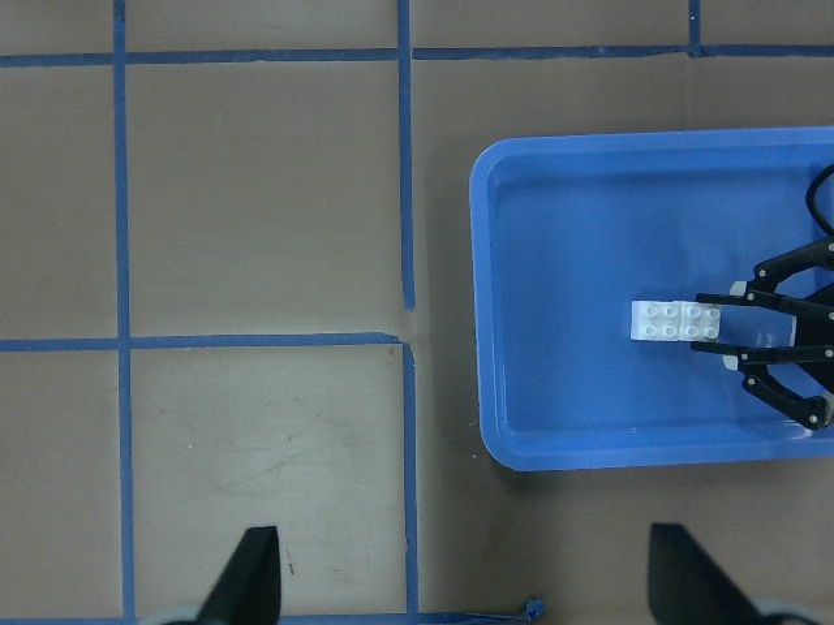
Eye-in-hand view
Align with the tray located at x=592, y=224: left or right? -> right
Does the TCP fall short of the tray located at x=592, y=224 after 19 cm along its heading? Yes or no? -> yes
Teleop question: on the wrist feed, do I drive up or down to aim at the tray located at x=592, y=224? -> up
